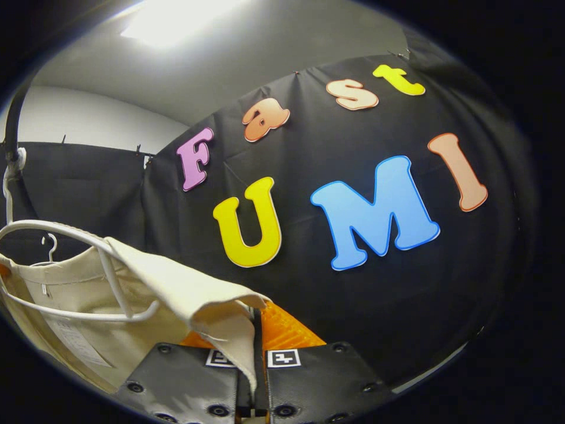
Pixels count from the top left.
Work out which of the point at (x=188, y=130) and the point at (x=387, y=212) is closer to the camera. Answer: The point at (x=387, y=212)
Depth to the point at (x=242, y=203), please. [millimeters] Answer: 646 millimeters
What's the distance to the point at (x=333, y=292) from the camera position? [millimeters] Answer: 457 millimeters
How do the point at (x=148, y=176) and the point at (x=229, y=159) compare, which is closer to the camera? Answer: The point at (x=229, y=159)
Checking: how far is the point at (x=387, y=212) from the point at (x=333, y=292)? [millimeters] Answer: 286 millimeters
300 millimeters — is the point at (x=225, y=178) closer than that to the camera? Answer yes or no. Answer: No
